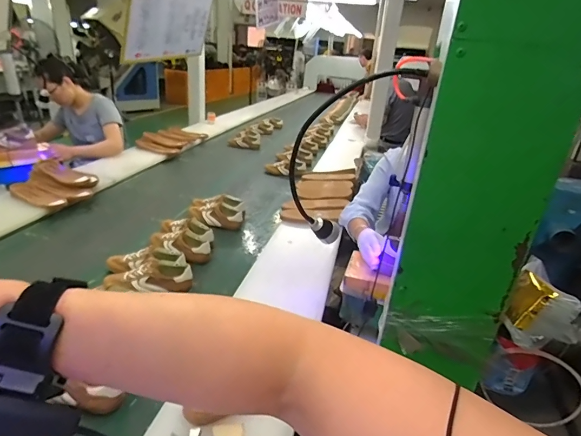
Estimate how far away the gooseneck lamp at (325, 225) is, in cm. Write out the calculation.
Opposite edges: (418, 68), (322, 241)
True size: about 36.0 cm
Size in pixels = sqrt((418 - 322)^2 + (241 - 68)^2) = 198 px
Focal length: about 380 px
Distance from the camera = focal length * true size / size in pixels = 380 * 36.0 / 198 = 69.1 cm
